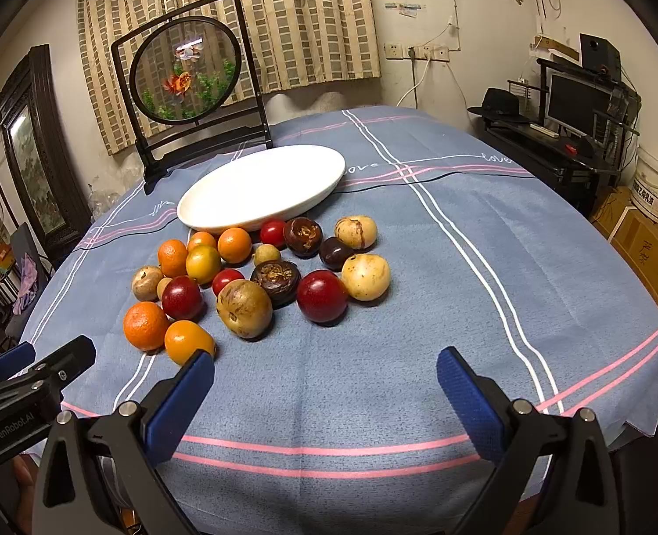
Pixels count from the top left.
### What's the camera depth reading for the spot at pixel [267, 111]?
I'd estimate 1121 millimeters.

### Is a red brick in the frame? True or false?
false

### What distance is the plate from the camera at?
About 413 millimeters.

